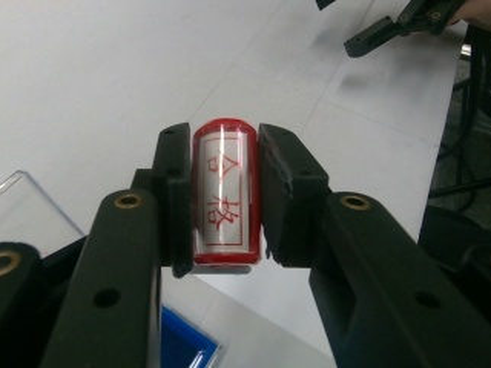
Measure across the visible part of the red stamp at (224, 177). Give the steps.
Physical span ≈ 4.7 cm
Opposite edges: (223, 118), (227, 267)
Span in pixels = √((227 − 223)² + (267 − 118)²) = 149 px
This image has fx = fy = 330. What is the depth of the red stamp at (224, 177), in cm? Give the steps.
Distance = focal length × physical span ÷ span in pixels = 330 × 4.7 ÷ 149 = 10.4 cm
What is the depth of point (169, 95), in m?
0.312
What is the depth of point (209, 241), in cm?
10.1
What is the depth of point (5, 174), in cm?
26.5
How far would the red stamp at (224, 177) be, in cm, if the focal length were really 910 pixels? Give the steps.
Distance = focal length × physical span ÷ span in pixels = 910 × 4.7 ÷ 149 = 28.7 cm
